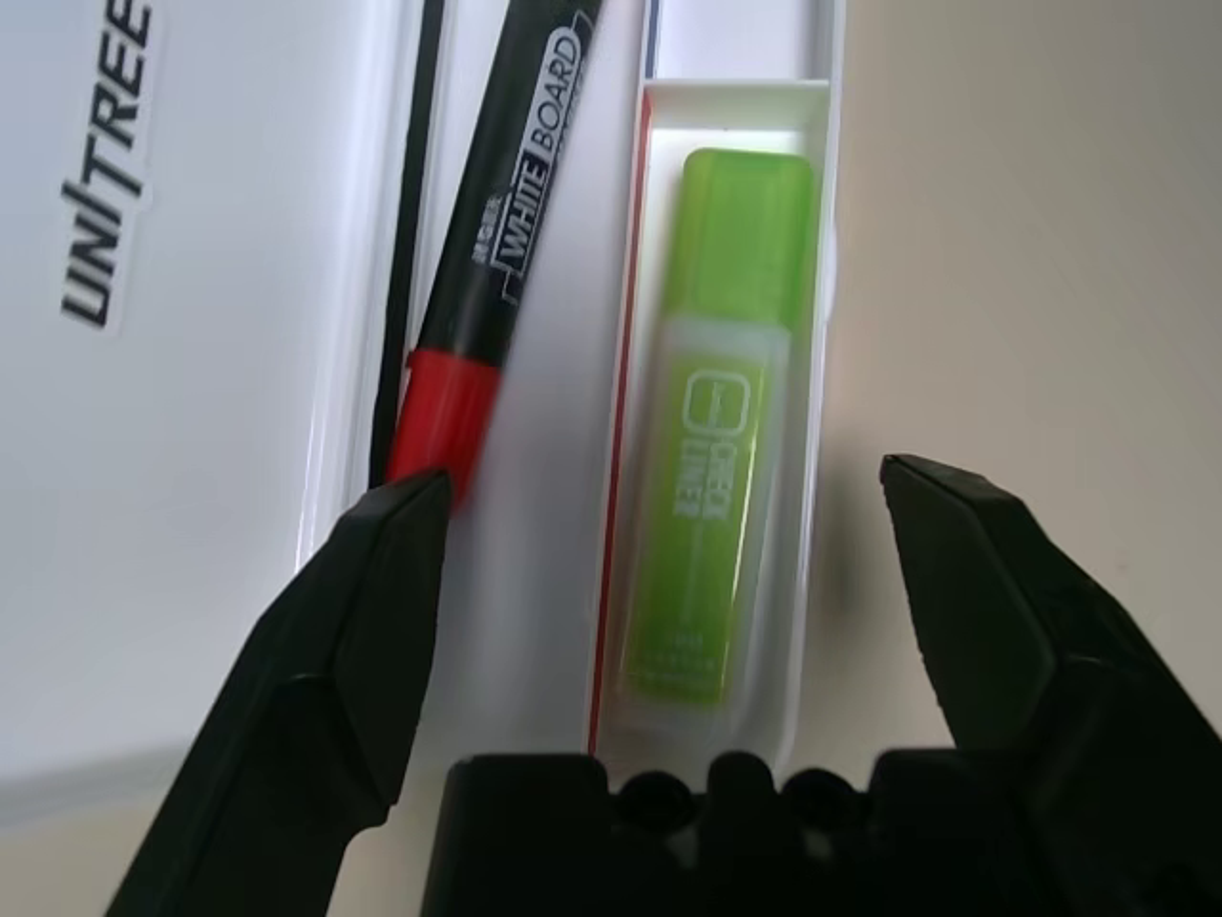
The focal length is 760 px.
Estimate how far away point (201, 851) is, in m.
0.061
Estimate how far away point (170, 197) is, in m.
0.125
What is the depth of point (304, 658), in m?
0.077
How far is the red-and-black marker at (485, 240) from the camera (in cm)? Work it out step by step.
Actual size ≈ 1.7 cm
Opposite edges: (448, 230), (531, 253)
Size in the image = √((531 - 448)² + (253 - 230)²) = 86 px
Depth = focal length · actual size / size in the image = 760 · 1.7 / 86 = 15.0 cm
